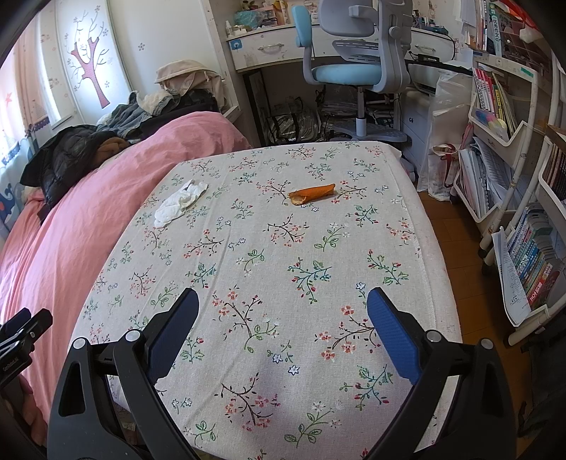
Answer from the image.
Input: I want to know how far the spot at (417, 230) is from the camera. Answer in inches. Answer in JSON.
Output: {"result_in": 9.0}
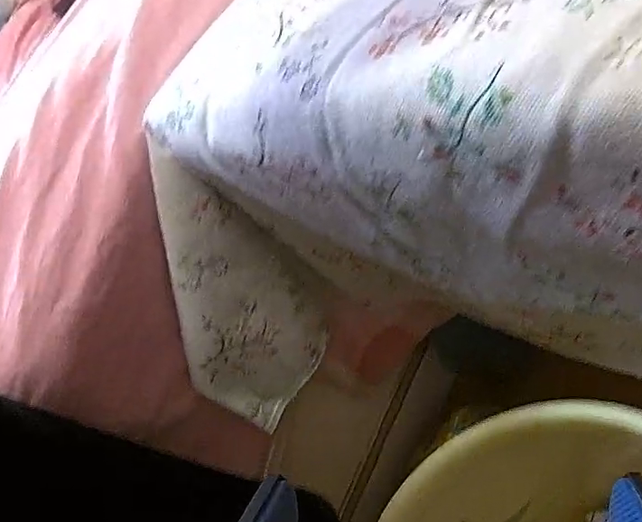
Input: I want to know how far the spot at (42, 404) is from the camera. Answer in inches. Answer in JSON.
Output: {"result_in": 10.9}
